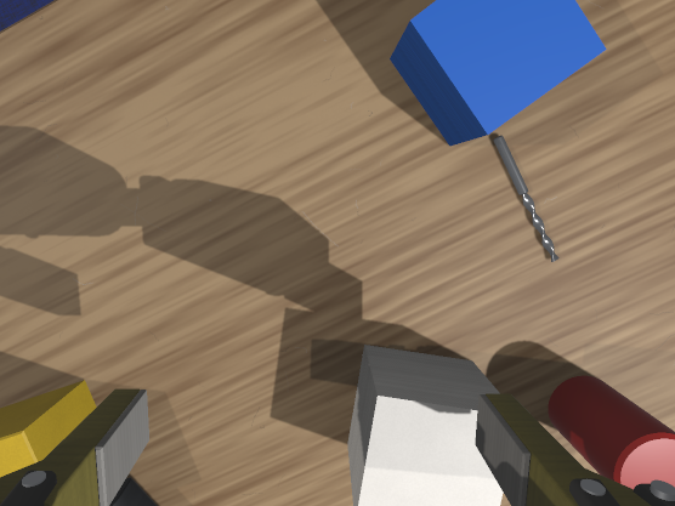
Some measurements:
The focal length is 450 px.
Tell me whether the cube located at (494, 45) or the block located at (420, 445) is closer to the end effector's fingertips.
the block
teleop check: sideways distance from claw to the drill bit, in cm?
right by 9.0 centimeters
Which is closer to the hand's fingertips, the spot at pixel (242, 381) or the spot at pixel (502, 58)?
the spot at pixel (242, 381)
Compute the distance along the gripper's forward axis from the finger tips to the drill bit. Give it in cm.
~6.0 centimeters
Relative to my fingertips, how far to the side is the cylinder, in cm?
right by 11.2 centimeters
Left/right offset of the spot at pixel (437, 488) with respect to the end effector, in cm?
right by 4.5 centimeters
